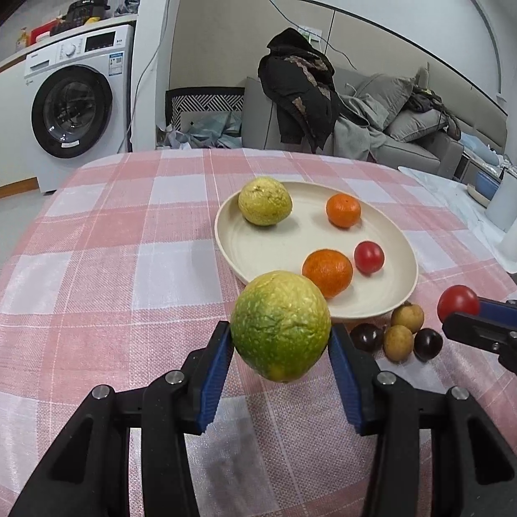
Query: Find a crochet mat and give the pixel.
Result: no crochet mat visible
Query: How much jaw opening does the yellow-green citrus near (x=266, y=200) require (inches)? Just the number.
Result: 1.9
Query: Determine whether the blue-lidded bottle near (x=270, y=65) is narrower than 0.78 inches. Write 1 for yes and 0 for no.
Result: can't see any blue-lidded bottle
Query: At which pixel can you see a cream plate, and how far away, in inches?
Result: (x=253, y=245), 9.3 inches
